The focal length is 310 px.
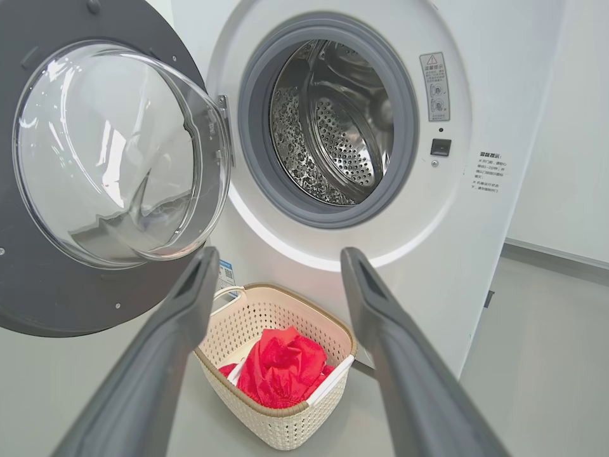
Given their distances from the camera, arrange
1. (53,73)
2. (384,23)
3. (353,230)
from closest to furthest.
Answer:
(53,73) → (384,23) → (353,230)

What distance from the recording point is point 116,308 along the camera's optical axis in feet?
1.219

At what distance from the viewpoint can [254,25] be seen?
43.9 centimetres

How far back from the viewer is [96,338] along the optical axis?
674 millimetres

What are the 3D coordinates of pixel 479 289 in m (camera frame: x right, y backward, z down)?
(0.223, -0.427, 0.079)

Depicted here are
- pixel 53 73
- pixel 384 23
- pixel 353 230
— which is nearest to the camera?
pixel 53 73

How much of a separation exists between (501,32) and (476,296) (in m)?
0.303

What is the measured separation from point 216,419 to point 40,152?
1.602ft

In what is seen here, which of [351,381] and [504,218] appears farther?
[351,381]

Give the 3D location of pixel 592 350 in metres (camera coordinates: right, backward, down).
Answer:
(0.580, -0.675, 0.247)

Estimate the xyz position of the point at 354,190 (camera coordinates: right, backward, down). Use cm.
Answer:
(7.5, -49.4, -5.8)

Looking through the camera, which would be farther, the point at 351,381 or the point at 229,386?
the point at 351,381

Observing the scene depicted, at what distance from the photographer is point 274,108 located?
514 millimetres

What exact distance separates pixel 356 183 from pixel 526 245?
0.709 metres

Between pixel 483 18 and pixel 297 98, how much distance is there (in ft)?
0.829

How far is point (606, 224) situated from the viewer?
2.645 ft

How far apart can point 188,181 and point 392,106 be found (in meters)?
0.281

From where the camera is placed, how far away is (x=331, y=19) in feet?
1.277

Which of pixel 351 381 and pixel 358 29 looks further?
pixel 351 381

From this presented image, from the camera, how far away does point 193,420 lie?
51.6 centimetres

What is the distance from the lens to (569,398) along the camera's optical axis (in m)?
0.578

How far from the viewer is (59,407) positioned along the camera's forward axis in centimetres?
51.7

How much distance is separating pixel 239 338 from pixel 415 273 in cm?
38.9
